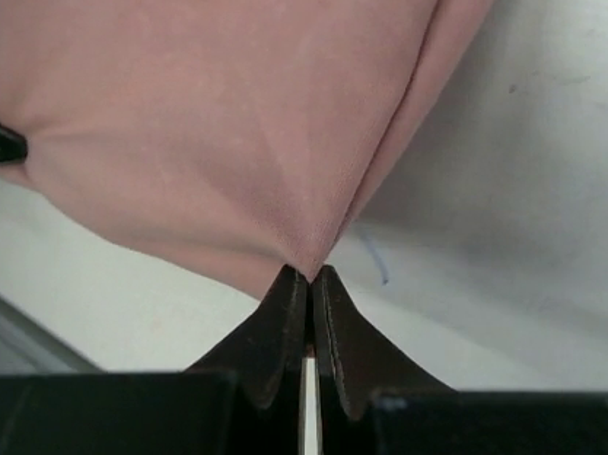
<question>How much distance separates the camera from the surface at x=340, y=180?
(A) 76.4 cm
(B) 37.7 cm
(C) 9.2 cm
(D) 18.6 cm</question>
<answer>D</answer>
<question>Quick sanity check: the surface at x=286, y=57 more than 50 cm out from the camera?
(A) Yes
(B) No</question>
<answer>B</answer>
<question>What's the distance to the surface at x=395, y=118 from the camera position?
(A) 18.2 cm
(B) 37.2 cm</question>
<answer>A</answer>
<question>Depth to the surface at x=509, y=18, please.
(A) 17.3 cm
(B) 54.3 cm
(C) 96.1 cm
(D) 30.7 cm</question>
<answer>A</answer>
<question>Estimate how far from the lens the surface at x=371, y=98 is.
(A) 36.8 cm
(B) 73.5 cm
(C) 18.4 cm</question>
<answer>C</answer>
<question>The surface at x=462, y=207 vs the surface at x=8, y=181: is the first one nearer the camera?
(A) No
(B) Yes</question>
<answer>B</answer>
